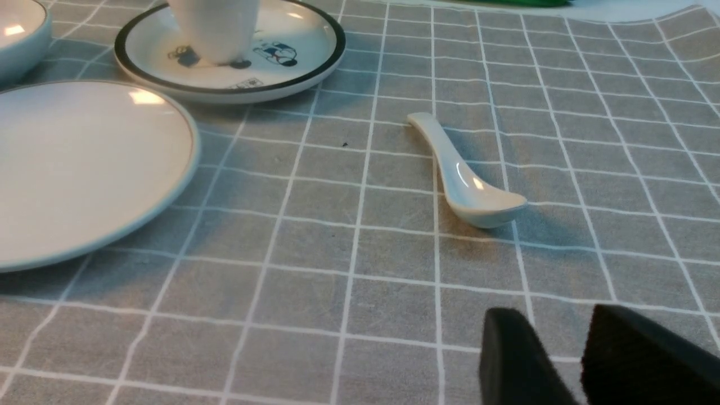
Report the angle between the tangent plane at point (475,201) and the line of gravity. 71 deg
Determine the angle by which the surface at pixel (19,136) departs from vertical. 84 deg
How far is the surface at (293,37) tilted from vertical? 78 deg
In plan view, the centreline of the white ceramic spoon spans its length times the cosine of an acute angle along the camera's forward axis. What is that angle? 24 deg
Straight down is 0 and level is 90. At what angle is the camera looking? 47 deg
